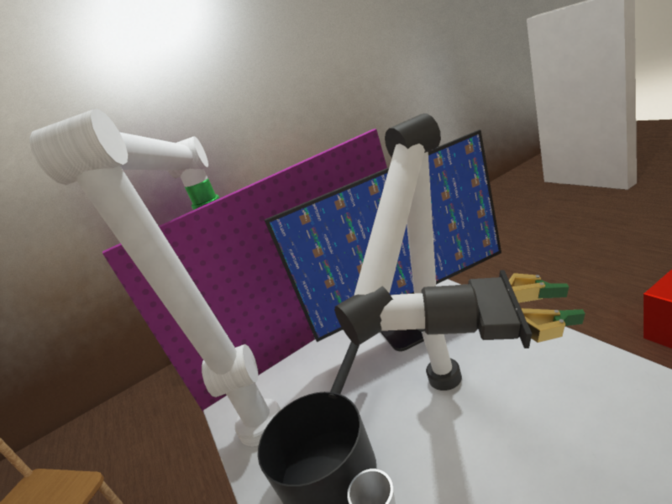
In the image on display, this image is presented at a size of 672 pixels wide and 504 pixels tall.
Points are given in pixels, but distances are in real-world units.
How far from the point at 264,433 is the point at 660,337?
5.964ft

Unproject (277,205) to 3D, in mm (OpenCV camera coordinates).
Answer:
(-160, -128, 1125)

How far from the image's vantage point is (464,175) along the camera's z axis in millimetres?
1017

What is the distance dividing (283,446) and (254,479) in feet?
0.306

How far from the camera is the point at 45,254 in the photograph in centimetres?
240.7

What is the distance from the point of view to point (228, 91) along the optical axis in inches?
105.12

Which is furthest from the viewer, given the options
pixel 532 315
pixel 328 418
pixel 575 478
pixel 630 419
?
pixel 328 418

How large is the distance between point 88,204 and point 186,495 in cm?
170.8

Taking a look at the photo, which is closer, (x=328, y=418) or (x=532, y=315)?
(x=532, y=315)

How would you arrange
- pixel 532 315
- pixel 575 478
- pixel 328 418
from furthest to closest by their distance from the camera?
pixel 328 418 > pixel 575 478 > pixel 532 315

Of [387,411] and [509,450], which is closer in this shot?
[509,450]

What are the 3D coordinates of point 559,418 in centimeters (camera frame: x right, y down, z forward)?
(40.8, 30.4, 74.7)

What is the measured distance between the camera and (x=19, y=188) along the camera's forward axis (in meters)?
2.276

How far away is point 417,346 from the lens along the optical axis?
1.036m

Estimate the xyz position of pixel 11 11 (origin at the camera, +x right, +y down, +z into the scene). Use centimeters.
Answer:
(-165.7, -122.8, 209.0)

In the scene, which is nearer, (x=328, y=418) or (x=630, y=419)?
(x=630, y=419)

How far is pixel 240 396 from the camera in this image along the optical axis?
88.1 centimetres

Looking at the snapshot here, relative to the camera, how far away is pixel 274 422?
2.672ft

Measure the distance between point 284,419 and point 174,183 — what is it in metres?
2.188

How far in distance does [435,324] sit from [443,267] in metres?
0.636

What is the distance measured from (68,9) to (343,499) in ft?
8.860

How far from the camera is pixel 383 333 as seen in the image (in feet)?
3.633

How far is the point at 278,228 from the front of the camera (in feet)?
2.997
